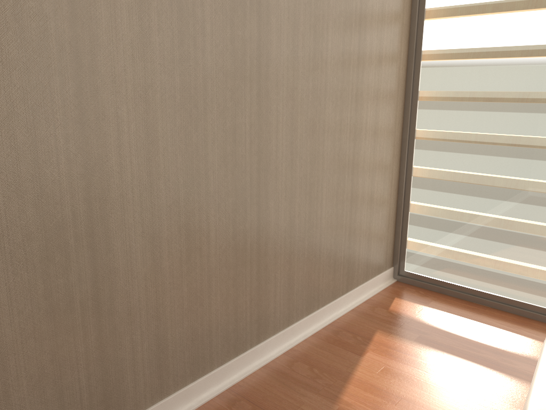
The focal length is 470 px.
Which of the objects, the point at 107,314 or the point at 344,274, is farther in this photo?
the point at 344,274

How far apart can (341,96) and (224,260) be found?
1369mm

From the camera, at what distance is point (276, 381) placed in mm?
2691

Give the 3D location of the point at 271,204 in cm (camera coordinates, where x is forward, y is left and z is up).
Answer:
(274, 1, 0)

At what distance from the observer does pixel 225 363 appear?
104 inches

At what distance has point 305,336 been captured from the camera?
3.17 m

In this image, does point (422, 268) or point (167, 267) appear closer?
point (167, 267)

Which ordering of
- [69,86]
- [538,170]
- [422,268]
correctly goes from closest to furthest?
[69,86] → [538,170] → [422,268]

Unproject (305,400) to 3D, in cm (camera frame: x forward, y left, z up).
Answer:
(253, -17, -104)

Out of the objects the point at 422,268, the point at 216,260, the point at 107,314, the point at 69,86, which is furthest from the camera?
the point at 422,268

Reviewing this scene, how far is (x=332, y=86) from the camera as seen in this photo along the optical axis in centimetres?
301

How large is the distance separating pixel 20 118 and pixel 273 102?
1342mm

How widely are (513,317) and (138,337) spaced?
9.00 feet

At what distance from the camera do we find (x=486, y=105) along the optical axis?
11.3 feet

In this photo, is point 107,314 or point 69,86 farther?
point 107,314

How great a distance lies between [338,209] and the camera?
3306mm

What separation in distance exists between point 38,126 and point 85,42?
359 millimetres

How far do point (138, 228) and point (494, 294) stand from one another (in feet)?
9.31

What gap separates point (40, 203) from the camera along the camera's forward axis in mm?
1727

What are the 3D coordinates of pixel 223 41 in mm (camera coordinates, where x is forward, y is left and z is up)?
(2267, 236, 783)

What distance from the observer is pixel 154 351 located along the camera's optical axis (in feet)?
7.37

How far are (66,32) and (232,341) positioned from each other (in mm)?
1765

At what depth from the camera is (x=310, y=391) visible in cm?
261
